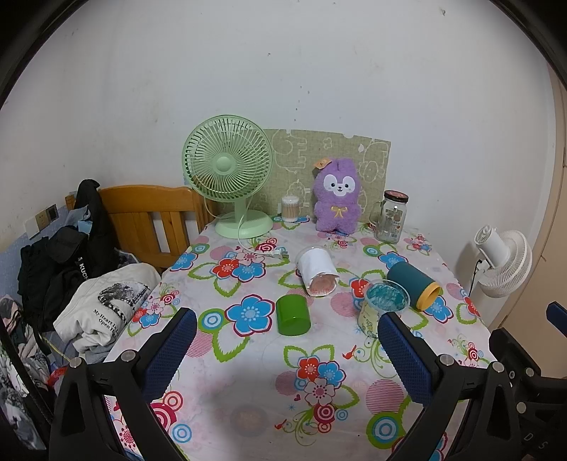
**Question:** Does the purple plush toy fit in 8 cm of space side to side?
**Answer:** No

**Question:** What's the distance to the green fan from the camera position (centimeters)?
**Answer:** 44.0 cm

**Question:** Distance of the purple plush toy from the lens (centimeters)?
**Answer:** 59.5 cm

